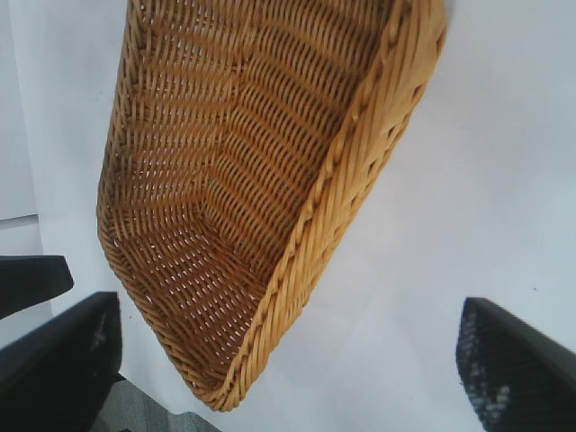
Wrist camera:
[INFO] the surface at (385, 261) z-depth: 28.2 centimetres.
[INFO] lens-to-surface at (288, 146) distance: 32.1 centimetres.
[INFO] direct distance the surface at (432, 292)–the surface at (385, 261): 3.3 centimetres.
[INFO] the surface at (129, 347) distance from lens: 53.9 centimetres.
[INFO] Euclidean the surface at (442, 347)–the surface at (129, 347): 39.7 centimetres.
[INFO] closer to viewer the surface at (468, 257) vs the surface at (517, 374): The surface at (517, 374).
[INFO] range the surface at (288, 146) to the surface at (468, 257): 13.9 centimetres.
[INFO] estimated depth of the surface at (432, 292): 26.4 centimetres.
